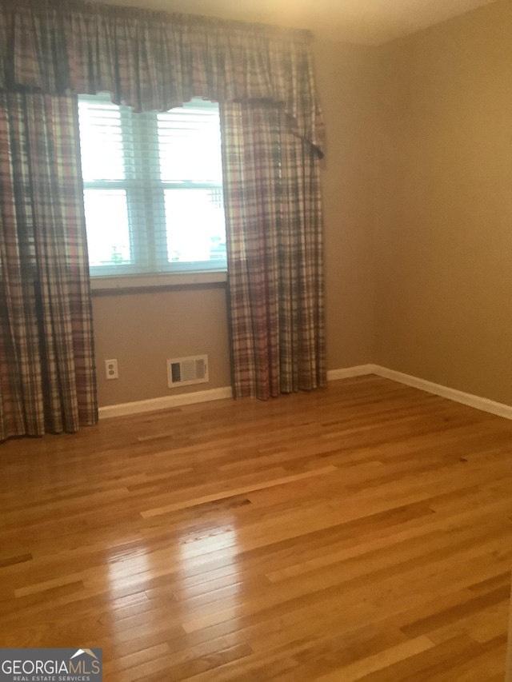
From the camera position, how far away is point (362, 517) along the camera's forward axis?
2.30 meters

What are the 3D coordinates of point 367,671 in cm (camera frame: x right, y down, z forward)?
(30, 88, 153)

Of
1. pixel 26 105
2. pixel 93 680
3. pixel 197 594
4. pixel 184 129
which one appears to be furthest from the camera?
pixel 184 129

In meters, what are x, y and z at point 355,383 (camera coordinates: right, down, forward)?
(0.73, 0.31, 4.20)

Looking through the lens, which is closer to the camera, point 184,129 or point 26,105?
point 26,105

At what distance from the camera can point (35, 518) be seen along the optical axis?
2.38 meters

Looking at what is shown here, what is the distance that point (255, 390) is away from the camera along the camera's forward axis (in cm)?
389

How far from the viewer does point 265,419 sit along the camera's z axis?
11.5 feet

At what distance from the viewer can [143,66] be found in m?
3.22

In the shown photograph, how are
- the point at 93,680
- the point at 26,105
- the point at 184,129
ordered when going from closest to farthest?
the point at 93,680 < the point at 26,105 < the point at 184,129

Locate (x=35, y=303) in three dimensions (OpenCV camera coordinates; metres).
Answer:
(-1.22, -0.21, 3.18)

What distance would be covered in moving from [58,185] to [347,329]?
2232 mm

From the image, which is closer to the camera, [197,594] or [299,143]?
[197,594]

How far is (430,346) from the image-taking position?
3.89 metres

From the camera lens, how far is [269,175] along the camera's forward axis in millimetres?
3648

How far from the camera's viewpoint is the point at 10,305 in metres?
3.09

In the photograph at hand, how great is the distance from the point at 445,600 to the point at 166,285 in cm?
242

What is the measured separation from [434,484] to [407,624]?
97 cm

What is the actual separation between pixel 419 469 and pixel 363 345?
1750 mm

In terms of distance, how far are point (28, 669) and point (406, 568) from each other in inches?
47.5

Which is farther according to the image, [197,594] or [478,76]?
[478,76]

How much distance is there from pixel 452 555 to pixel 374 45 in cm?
341

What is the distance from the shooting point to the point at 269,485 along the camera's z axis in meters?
2.61
